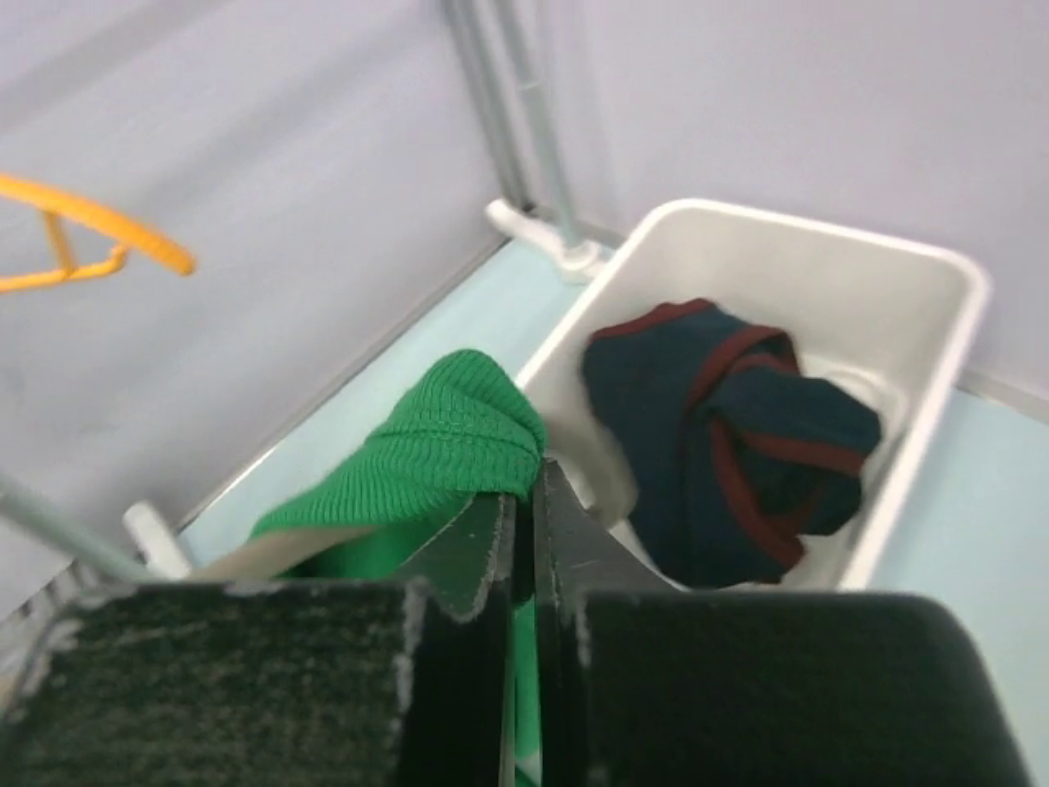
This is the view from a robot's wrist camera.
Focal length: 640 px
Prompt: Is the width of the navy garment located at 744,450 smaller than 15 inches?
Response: yes

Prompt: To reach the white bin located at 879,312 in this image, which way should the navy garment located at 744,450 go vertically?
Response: up

